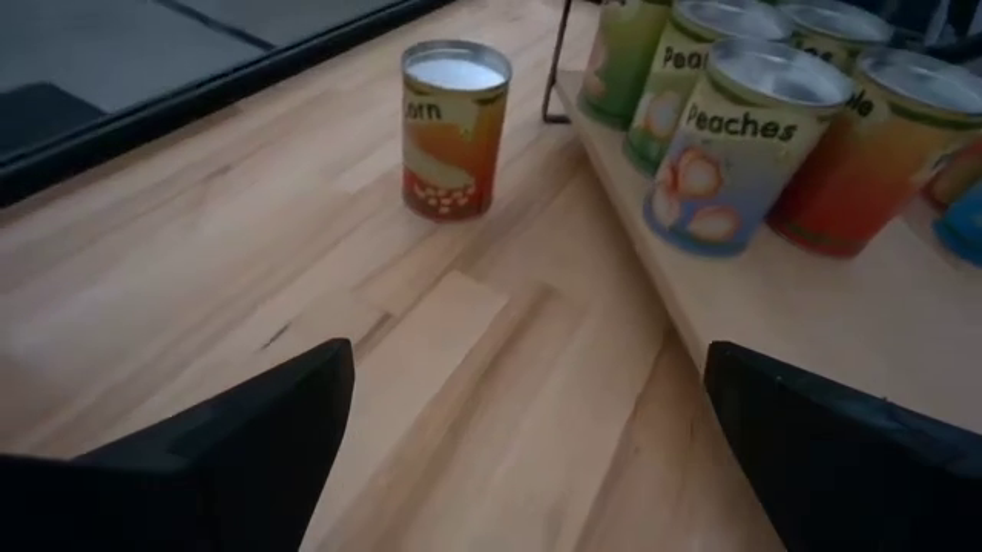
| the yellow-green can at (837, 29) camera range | 287 mm. |
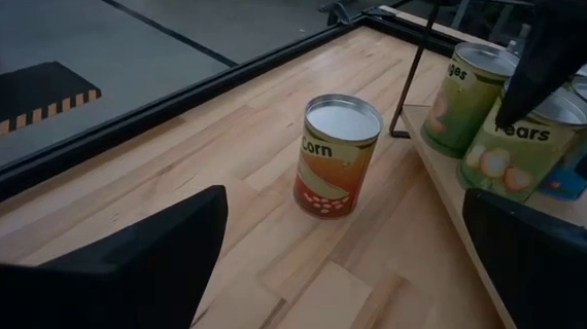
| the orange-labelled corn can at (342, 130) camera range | 271 mm. |
